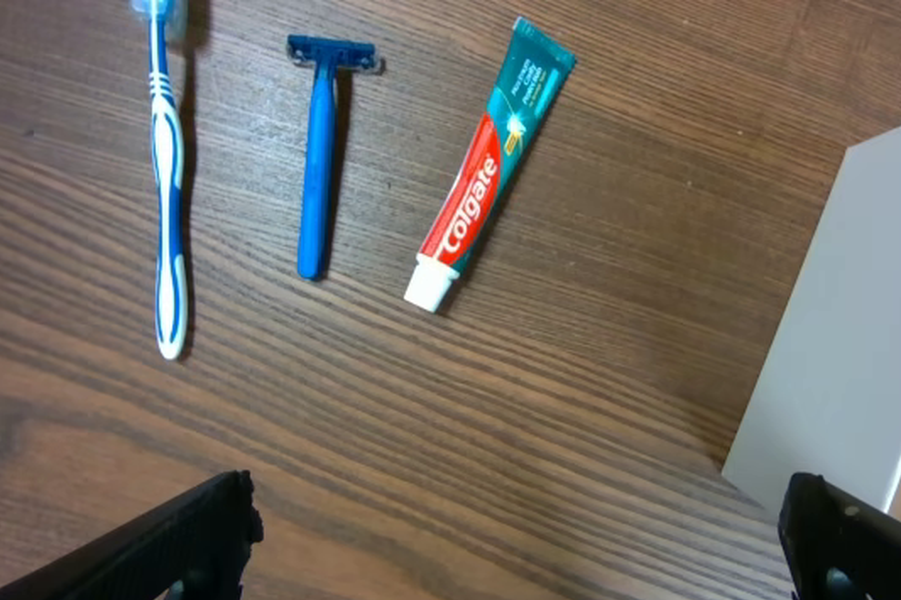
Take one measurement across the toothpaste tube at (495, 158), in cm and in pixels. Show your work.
Physical span ~ 14.3 cm
Edge pixels: (431, 312), (547, 36)
Span in the image = sqrt((547 - 431)**2 + (312 - 36)**2) = 299 px
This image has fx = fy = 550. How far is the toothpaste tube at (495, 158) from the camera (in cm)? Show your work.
Distance = focal length * physical span / span in the image = 550 * 14.3 / 299 = 26.3 cm
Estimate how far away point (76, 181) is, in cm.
25.7
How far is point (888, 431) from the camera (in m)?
0.183
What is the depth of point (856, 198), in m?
0.256
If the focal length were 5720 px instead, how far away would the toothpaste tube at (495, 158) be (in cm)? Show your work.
Distance = focal length * physical span / span in the image = 5720 * 14.3 / 299 = 273.6 cm
